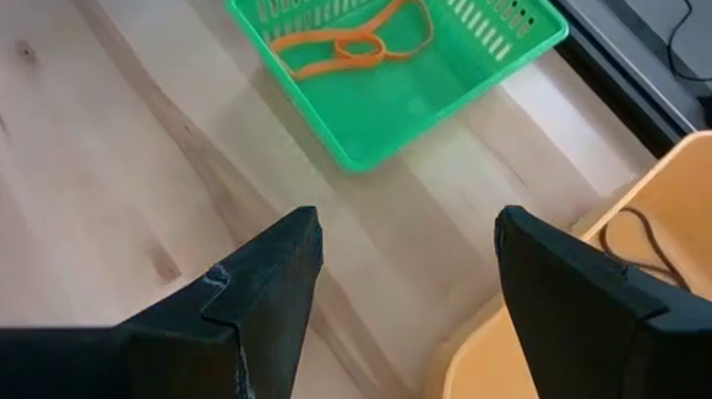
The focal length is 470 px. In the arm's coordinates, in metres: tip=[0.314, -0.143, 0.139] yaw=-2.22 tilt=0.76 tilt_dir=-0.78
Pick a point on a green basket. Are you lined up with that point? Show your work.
Green basket: at (491, 31)
Where the gripper would land, going straight down: (355, 292)
Error right in the image ≈ 0.081 m
Error up in the image ≈ 0.156 m
Image right, in the arm's axes = (cos(yaw), sin(yaw)) = (cos(-2.22), sin(-2.22)) = (-0.605, -0.797)
Image up, in the arm's axes = (-sin(yaw), cos(yaw)) = (0.797, -0.605)
Move = error right * image right + error up * image up = 0.081 * (-0.605, -0.797) + 0.156 * (0.797, -0.605) = (0.075, -0.159) m
Goal = tip + move = (0.314, -0.143) + (0.075, -0.159) = (0.389, -0.302) m
Distance to move = sqrt(0.075^2 + (-0.159)^2) = 0.176 m
Lined up (within 0.02 m)? 0.176 >= 0.02, so no
